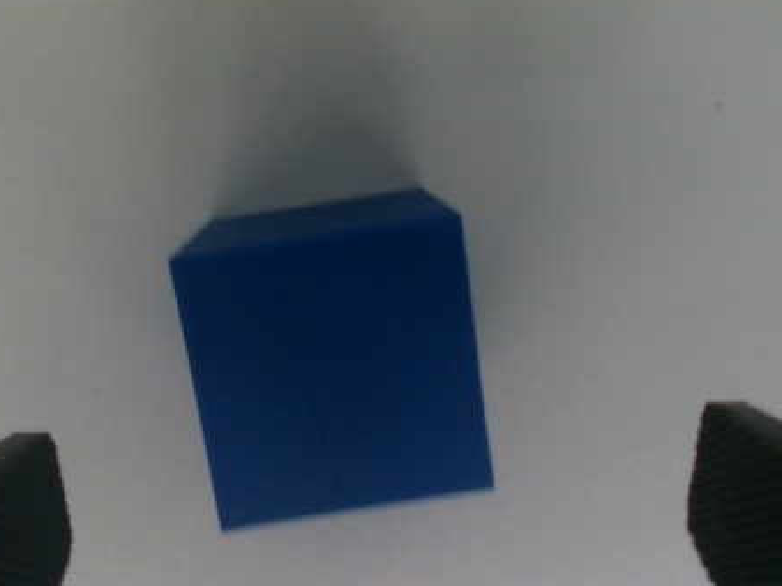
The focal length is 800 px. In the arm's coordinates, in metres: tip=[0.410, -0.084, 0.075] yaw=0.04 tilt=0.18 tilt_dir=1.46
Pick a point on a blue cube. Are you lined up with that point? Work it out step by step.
Blue cube: pixel (336, 371)
Going straight down, the gripper lands at: (369, 424)
Gap right in the picture ≈ -0.006 m
Gap up in the picture ≈ 0.010 m
Picture right, in the arm's axes = (cos(yaw), sin(yaw)) = (cos(0.04), sin(0.04)) = (0.999, 0.040)
Picture up, in the arm's axes = (-sin(yaw), cos(yaw)) = (-0.040, 0.999)
Move = gap right · picture right + gap up · picture up = -0.006 · (0.999, 0.040) + 0.010 · (-0.040, 0.999) = (-0.006, 0.010) m
Target = tip + move = (0.410, -0.084) + (-0.006, 0.010) = (0.404, -0.074) m
Distance to move = √((-0.006)² + 0.010²) = 0.012 m
Lined up (within 0.02 m)? 0.012 < 0.02, so yes
